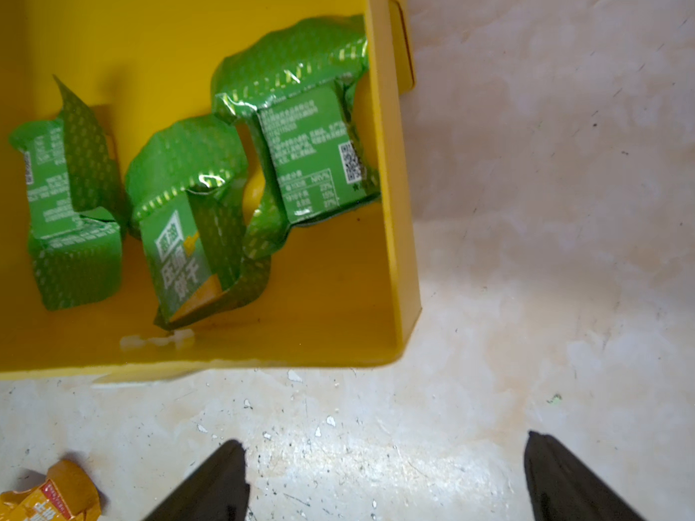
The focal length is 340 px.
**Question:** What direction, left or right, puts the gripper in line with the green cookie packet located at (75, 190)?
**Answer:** left

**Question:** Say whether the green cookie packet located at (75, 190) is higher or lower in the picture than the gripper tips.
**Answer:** higher

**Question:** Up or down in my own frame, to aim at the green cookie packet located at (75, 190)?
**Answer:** up

